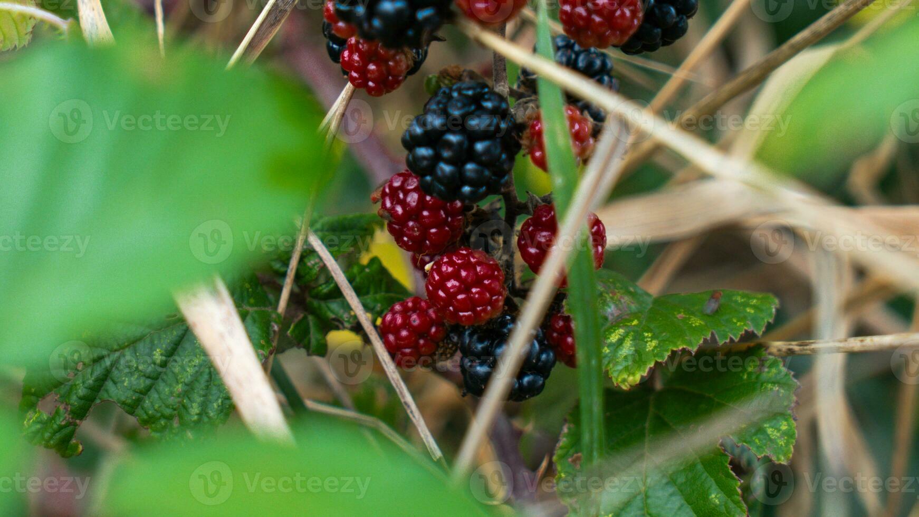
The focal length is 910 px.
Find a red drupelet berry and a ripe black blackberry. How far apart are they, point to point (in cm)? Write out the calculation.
Red drupelet berry: at (419, 216), depth ≈ 15.6 cm
Ripe black blackberry: at (463, 142), depth ≈ 14.0 cm
Gap across the image ≈ 1.3 cm
Depth gap = 15.6 - 14.0 = 1.6 cm
Straight-line distance = sqrt(gap across the image^2 + depth gap^2) = sqrt(1.3^2 + 1.6^2) = 2.1 cm
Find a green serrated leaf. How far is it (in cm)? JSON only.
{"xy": [140, 377], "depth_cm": 17.1}
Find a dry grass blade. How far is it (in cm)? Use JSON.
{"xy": [544, 288], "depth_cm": 13.0}
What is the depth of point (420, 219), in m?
0.156
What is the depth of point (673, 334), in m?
0.165
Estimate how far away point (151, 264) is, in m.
0.087
